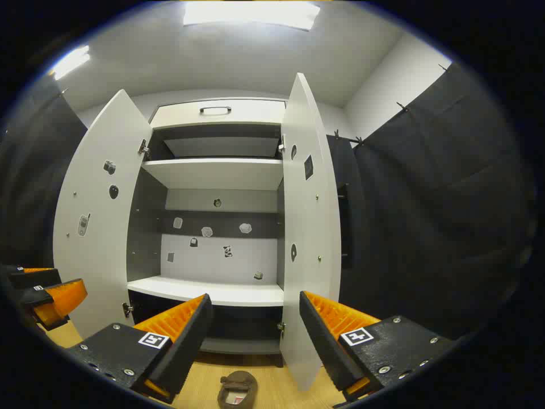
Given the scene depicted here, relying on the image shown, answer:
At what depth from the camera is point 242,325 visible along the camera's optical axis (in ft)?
1.72

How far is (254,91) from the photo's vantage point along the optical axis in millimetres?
1743

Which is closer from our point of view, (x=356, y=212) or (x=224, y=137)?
(x=224, y=137)

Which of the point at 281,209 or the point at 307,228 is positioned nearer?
the point at 307,228

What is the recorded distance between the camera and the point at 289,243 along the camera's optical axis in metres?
0.40

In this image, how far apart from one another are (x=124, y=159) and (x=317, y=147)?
0.50 meters

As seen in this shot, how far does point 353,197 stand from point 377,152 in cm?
36.4

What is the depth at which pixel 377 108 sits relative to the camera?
1308mm

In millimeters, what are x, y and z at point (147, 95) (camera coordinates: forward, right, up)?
(1504, -1559, 1671)

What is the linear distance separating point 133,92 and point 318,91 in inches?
93.67

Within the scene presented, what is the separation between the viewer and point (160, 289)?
0.41 m

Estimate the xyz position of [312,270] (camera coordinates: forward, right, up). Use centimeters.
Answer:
(24.7, 6.1, -10.9)

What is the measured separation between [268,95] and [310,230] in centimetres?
207.0

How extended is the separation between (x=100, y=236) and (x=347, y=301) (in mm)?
1065

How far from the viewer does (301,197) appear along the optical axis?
0.33 m

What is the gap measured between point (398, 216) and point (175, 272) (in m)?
1.09

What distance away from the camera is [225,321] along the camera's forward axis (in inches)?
21.27

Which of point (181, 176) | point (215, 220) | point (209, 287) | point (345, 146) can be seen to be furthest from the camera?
point (345, 146)

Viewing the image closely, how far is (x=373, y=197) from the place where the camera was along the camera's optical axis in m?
0.93

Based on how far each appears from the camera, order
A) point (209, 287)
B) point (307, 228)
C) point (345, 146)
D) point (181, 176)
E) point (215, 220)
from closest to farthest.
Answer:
1. point (307, 228)
2. point (209, 287)
3. point (181, 176)
4. point (215, 220)
5. point (345, 146)

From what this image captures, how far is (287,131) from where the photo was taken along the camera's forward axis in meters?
0.46

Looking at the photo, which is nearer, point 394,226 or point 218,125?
point 218,125

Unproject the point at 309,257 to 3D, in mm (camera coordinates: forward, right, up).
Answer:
(266, 59, -92)
